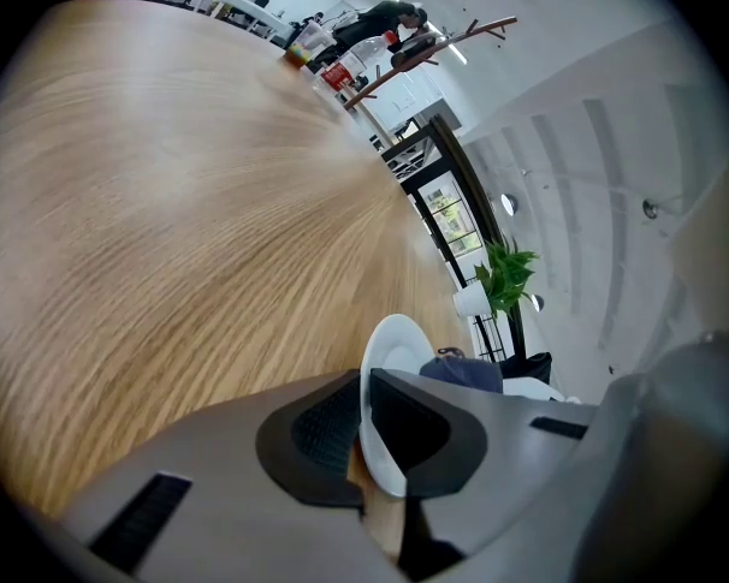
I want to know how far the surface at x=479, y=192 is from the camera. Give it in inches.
23.0
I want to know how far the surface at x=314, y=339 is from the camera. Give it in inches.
4.0
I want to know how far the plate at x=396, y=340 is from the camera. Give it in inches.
6.0
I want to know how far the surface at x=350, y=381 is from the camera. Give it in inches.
3.6
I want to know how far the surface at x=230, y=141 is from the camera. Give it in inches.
3.4
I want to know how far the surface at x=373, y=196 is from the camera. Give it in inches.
10.9
